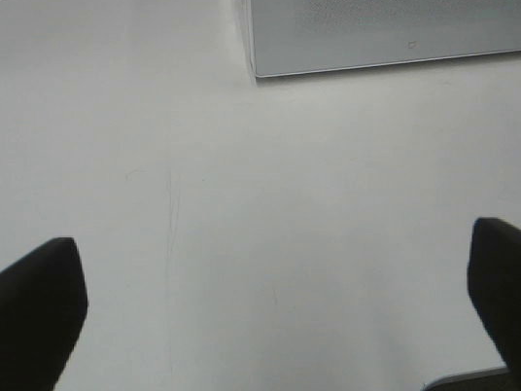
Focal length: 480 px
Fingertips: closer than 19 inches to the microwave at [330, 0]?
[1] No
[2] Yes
2
